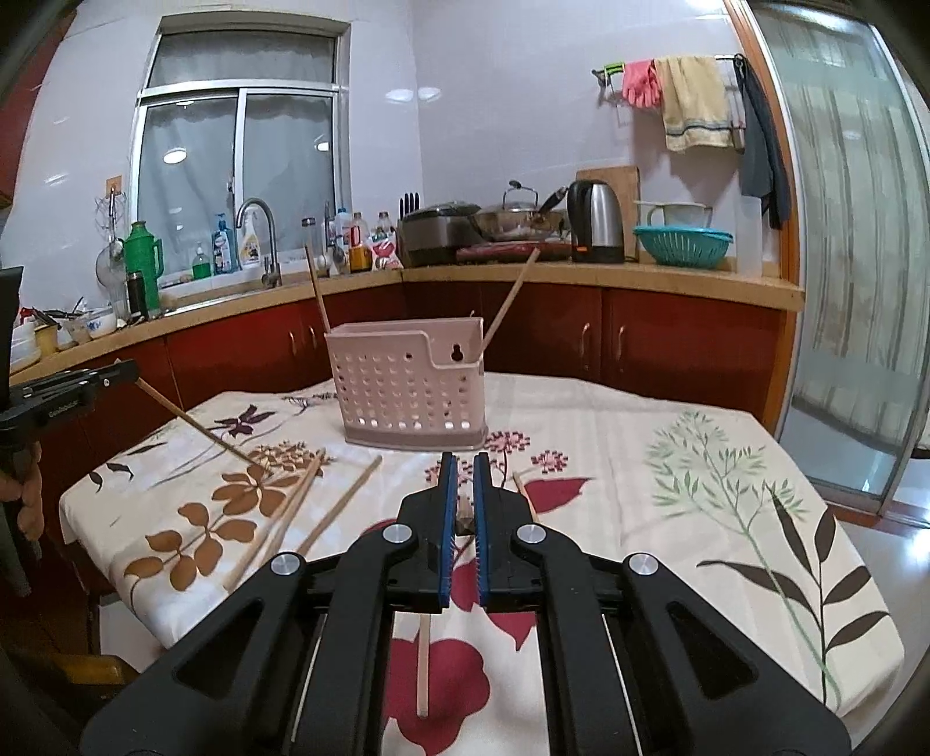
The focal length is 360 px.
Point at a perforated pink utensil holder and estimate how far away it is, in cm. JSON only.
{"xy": [407, 390], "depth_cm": 40.8}
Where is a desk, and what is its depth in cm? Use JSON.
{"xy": [640, 466], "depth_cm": 35.7}
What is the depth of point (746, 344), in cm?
50.9
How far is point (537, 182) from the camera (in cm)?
132.1
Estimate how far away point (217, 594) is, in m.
0.203
